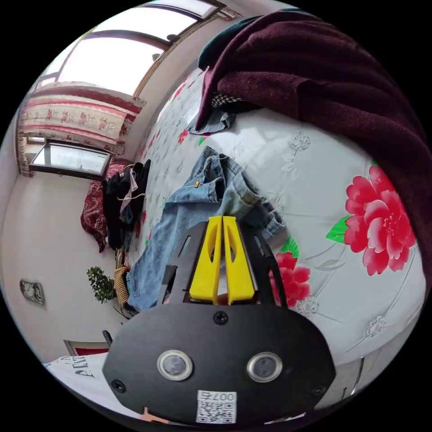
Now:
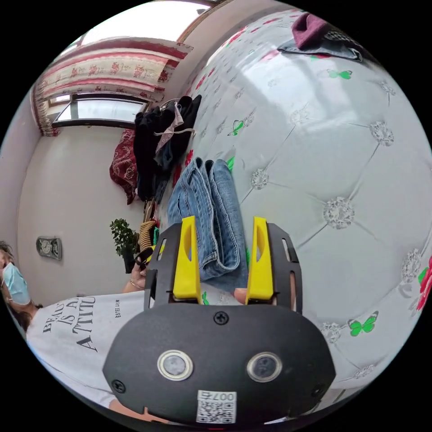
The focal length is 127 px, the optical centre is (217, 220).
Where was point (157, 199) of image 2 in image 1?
[125, 247]
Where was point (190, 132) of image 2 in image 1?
[143, 196]
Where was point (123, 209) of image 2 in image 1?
[97, 257]
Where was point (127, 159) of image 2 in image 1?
[96, 210]
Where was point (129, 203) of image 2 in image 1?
[101, 251]
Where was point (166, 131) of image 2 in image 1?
[125, 198]
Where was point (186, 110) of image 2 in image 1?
[139, 176]
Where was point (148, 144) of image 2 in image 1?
[113, 207]
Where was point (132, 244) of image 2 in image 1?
[108, 289]
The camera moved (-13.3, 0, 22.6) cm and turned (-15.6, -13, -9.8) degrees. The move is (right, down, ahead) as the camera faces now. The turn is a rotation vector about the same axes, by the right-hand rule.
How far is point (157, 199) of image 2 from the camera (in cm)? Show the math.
Match in image 1: (125, 247)
Lens distortion: too large to triangulate
Estimated depth ≈ 106.7 cm
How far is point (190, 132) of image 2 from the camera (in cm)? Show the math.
Match in image 1: (143, 196)
Lens distortion: too large to triangulate
Estimated depth ≈ 56.7 cm
